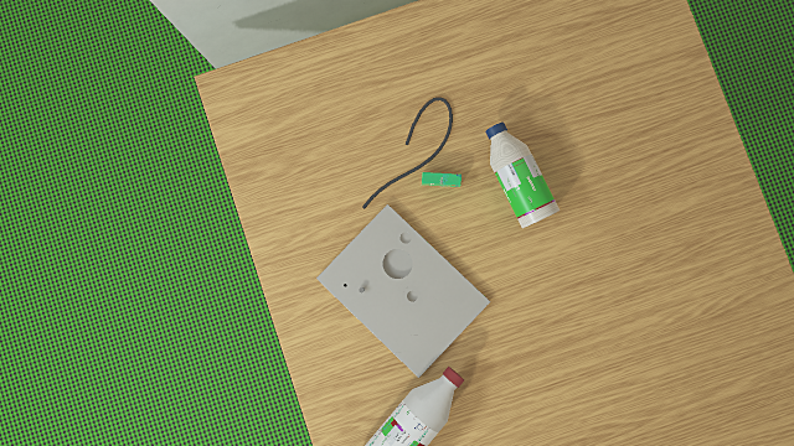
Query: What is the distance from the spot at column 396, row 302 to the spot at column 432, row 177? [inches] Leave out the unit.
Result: 7.5
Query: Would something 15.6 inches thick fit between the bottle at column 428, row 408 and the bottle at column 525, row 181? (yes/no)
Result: no
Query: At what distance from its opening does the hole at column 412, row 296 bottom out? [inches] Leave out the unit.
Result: 0.2
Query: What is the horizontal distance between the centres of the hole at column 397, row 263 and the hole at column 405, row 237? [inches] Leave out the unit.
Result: 1.6
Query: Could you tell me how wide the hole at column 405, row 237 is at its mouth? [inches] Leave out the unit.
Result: 0.7
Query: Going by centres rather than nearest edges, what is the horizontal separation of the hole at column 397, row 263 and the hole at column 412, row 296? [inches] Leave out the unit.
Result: 2.1
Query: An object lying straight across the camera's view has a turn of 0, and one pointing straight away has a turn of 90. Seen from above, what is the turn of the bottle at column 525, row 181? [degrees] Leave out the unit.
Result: 64
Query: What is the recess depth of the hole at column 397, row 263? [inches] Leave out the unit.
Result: 0.3
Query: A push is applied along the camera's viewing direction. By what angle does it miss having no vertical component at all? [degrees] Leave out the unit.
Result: 86
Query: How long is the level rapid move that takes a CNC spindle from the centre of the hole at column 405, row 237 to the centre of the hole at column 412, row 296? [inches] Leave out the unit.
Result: 3.4
